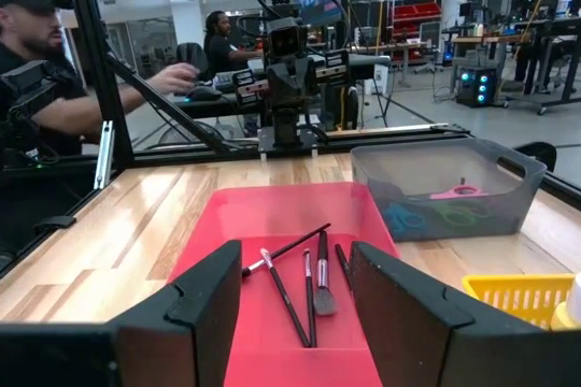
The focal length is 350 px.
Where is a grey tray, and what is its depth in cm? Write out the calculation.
Position in the image: (500, 210)
Opposite edges: (371, 194), (541, 182)
Size in the image = √((541 − 371)² + (194 − 182)²) = 170 px
Physical size ≈ 18.4 cm
Depth = focal length × physical size / size in the image = 350 × 18.4 / 170 = 37.9 cm
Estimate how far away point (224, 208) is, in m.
0.44
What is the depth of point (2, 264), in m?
0.44
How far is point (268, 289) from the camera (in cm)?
35.7
